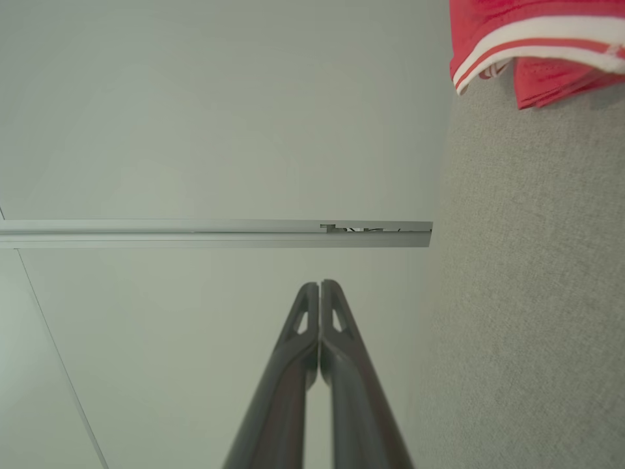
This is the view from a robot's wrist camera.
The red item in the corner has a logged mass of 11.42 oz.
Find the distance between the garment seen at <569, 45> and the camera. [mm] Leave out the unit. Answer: 133
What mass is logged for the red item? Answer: 11.42 oz
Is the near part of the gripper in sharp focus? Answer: No, it's blurred
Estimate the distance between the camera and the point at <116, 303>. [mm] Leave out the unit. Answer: 861
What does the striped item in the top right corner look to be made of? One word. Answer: Fabric
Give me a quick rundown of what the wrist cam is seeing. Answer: The gripper's two narrow fingers point into the scene from the bottom edge, with their tips close together. Behind them are plain pale panels split by a metallic strip, next to a speckled grey surface. A red fabric item with white stripes sits in the top right corner.
